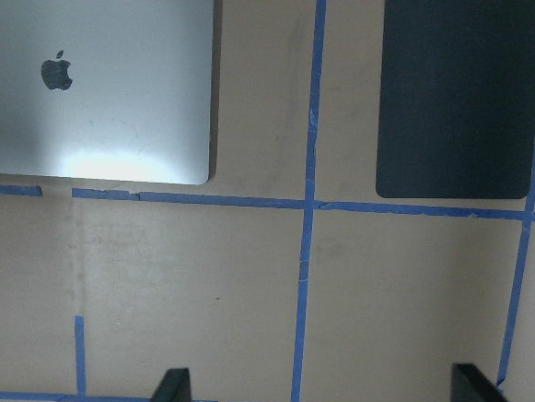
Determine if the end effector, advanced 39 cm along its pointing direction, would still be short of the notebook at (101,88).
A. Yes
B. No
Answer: B.
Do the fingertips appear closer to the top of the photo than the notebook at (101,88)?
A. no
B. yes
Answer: A.
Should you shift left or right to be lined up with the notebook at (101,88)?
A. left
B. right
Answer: A.
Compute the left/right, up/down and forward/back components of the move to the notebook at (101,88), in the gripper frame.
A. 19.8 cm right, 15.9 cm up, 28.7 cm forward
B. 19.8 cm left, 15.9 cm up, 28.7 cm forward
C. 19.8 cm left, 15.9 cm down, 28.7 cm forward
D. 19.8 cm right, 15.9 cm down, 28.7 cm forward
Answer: B.
